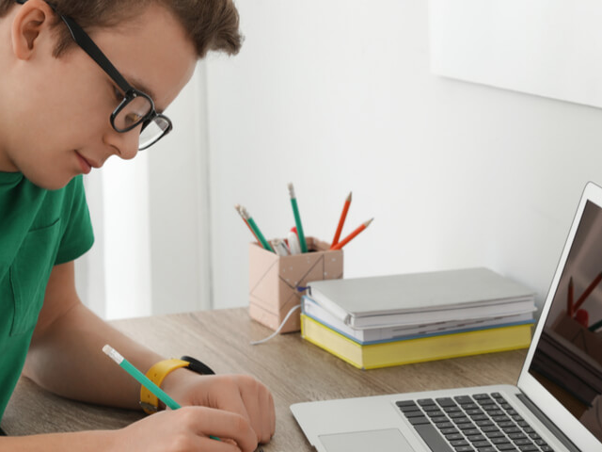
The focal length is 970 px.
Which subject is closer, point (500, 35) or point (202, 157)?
point (500, 35)

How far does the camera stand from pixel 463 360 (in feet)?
3.83

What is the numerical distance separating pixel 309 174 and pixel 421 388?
2.69 feet

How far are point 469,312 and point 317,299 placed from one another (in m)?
0.19

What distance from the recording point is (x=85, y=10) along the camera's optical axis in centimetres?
82

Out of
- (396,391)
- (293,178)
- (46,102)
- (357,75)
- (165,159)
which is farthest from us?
(165,159)

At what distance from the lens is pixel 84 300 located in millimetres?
2271

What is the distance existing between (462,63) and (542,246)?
0.28 m

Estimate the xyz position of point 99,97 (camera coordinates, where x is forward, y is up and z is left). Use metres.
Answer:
(0.84, 0.11, 0.18)

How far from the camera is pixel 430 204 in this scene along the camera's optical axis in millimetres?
1445

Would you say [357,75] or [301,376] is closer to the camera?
[301,376]

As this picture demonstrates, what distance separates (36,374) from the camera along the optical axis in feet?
3.69

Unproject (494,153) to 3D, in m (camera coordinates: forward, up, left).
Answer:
(1.27, 0.10, -0.25)

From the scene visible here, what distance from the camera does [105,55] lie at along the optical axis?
83 centimetres

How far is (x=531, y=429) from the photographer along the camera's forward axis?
934mm

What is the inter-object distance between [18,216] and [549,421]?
559 millimetres

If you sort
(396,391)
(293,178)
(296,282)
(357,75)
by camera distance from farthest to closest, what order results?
1. (293,178)
2. (357,75)
3. (296,282)
4. (396,391)

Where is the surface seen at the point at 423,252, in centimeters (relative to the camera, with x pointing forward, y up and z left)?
(148, -4, -19)

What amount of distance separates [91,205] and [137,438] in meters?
1.48

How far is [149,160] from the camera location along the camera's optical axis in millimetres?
2283

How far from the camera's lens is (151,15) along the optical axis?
2.74ft

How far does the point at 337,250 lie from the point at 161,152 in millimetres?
1072

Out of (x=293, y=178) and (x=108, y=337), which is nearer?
(x=108, y=337)
